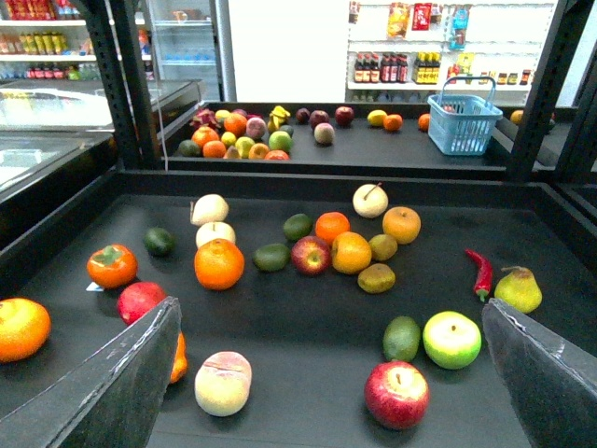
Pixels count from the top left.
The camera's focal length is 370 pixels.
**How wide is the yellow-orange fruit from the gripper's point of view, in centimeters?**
8 centimeters.

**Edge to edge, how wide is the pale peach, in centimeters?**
8 centimeters.

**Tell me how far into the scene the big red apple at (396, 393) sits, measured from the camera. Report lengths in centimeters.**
48 centimeters.

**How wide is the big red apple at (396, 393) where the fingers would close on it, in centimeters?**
8 centimeters.

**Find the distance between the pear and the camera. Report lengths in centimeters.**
66 centimeters.

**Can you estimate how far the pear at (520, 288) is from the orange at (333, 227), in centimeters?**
38 centimeters.

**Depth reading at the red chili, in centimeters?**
76 centimeters.

